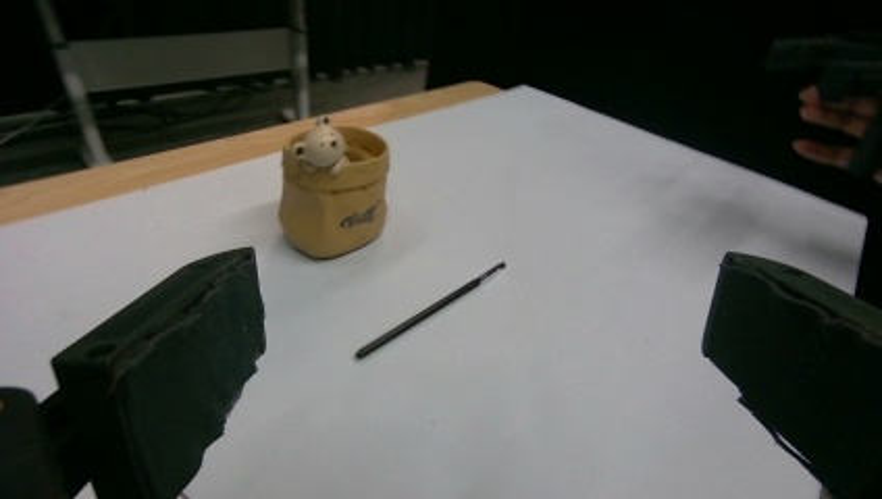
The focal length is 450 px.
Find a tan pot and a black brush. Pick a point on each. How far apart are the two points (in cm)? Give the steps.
Tan pot: at (335, 198), depth: about 31.9 cm
Black brush: at (431, 310), depth: about 31.5 cm
Offset across the image: about 10.4 cm
Depth offset = 31.9 - 31.5 = 0.4 cm
Total distance = sqrt(offset across the image^2 + depth offset^2) = sqrt(10.4^2 + 0.4^2) = 10.4 cm
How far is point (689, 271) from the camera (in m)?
0.403
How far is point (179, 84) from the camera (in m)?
1.981
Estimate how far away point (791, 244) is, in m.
0.467
